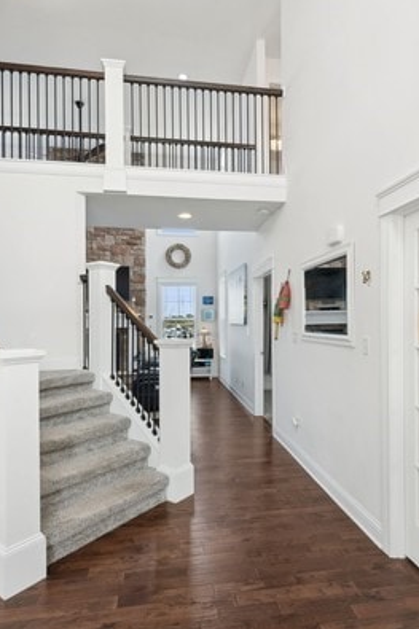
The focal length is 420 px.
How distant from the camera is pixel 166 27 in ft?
20.0

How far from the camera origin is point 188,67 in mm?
7037

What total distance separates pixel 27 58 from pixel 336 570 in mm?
7830

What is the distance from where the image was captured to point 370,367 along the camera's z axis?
2614 mm

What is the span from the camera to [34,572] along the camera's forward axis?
86.2 inches

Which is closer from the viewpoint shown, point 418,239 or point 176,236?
point 418,239

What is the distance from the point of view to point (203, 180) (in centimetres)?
449

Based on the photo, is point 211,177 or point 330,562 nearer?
point 330,562

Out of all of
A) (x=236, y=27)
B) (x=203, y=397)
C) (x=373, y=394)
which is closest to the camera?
(x=373, y=394)

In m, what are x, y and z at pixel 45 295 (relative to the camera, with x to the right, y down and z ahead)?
(-1.65, -0.18, 4.29)

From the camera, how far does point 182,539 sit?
2.60 metres

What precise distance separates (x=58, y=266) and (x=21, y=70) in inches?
77.1

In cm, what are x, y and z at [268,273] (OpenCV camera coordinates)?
(80, -54, 559)

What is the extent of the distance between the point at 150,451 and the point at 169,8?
224 inches

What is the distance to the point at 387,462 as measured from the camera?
239 centimetres

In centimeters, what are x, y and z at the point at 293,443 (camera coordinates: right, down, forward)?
(88, 134, 420)

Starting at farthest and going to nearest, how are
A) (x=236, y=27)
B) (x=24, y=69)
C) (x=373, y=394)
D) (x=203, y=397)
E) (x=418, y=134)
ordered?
1. (x=203, y=397)
2. (x=236, y=27)
3. (x=24, y=69)
4. (x=373, y=394)
5. (x=418, y=134)

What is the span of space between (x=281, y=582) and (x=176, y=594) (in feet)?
1.83

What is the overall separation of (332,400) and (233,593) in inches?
64.0

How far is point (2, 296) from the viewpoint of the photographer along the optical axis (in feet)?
13.8

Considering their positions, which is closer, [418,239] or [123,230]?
[418,239]

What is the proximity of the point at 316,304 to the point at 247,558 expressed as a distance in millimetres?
2108

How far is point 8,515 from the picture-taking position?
211 centimetres
